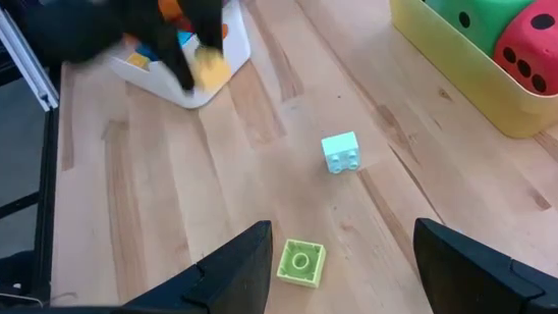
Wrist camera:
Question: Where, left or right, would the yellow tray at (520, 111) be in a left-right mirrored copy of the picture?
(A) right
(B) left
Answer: B

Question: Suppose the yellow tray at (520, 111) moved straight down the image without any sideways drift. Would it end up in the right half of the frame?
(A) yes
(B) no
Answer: A

